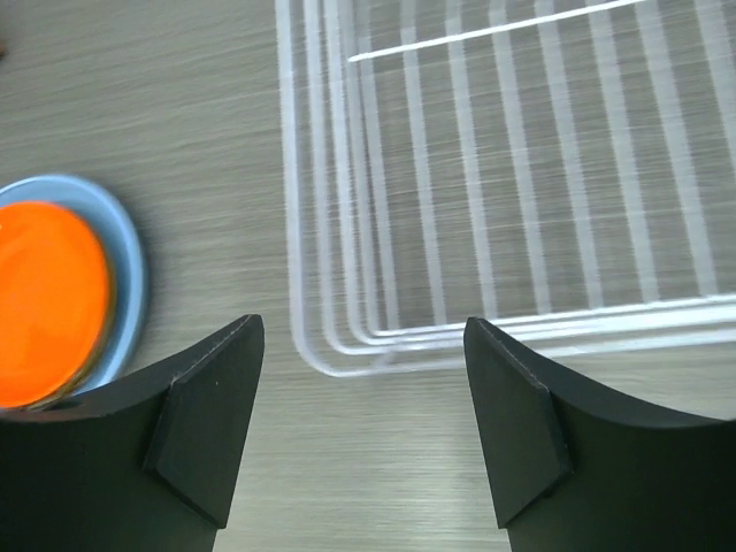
Operator: Find: distance between gripper tips and the orange plate at (x=54, y=273).
Robot: Approx. 0.307 m.
Operator: How far are you from the light blue plate at (x=77, y=194)? Measure from the fingertips.
Robot: Approx. 0.313 m.
